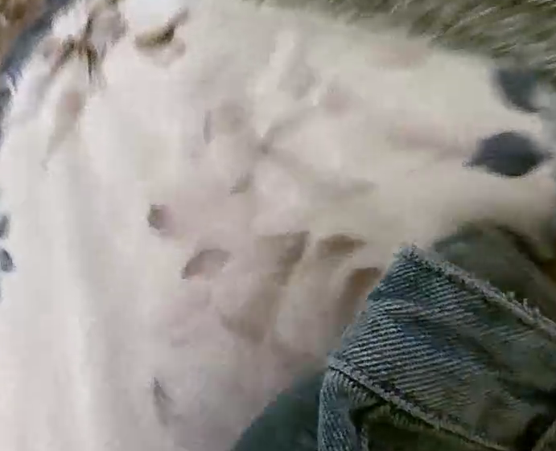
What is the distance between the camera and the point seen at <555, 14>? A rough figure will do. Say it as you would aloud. One hundred thirty-one millimetres
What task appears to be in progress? Apparently handling fabric items or clothing
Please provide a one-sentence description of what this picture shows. The picture is a slightly blurred close view of pale printed fabric, with a piece of blue denim at the lower right and a fuzzy, brownish-grey surface along the top.
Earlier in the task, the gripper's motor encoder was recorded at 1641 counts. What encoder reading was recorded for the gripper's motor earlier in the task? 1641 counts
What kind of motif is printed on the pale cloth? Scattered leaf-like shapes
